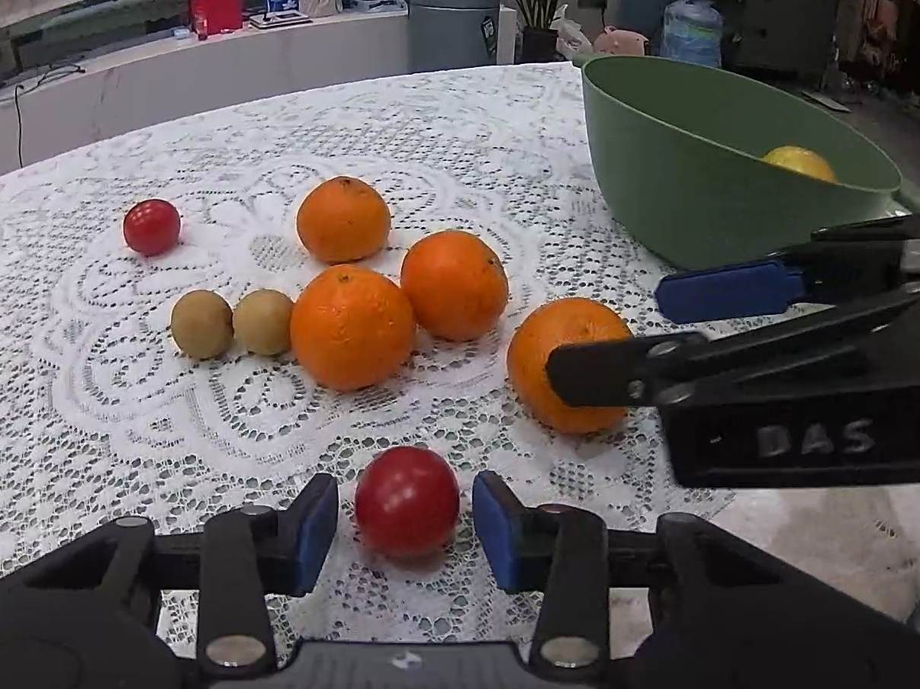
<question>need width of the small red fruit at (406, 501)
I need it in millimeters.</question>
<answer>29 millimeters</answer>
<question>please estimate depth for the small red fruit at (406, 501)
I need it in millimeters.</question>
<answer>150 millimeters</answer>
